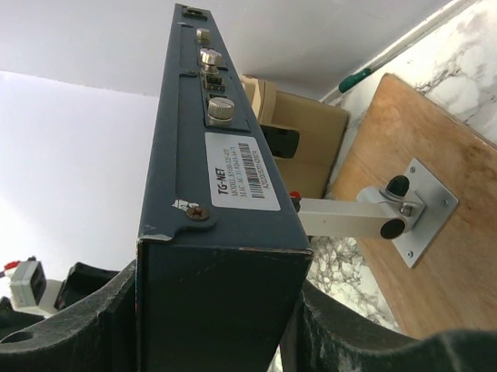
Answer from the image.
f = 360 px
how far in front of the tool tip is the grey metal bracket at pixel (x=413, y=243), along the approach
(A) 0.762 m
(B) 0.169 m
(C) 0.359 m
B

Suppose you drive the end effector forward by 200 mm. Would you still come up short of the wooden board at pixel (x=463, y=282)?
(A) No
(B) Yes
A

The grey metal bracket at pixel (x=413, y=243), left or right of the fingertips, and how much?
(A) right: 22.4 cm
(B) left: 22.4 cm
A

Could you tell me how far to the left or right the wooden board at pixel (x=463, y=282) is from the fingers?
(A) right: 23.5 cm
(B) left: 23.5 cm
A

